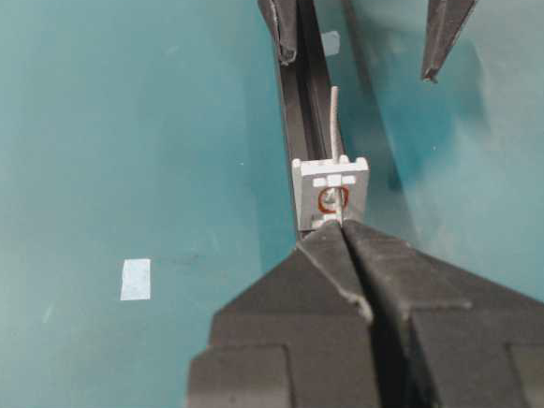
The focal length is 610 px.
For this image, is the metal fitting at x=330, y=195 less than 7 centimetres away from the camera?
no
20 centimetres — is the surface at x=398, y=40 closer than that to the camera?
no
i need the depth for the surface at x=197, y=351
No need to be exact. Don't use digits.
twenty-one centimetres
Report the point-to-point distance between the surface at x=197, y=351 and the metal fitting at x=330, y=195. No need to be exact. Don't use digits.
seven centimetres
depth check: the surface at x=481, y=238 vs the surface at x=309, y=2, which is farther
the surface at x=309, y=2
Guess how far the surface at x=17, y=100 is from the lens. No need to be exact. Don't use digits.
twenty-nine centimetres
